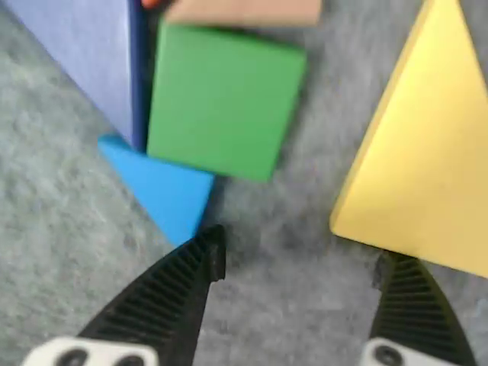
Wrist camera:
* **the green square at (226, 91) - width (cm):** 4
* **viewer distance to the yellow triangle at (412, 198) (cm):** 10
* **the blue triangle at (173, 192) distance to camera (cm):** 11
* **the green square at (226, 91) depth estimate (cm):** 9
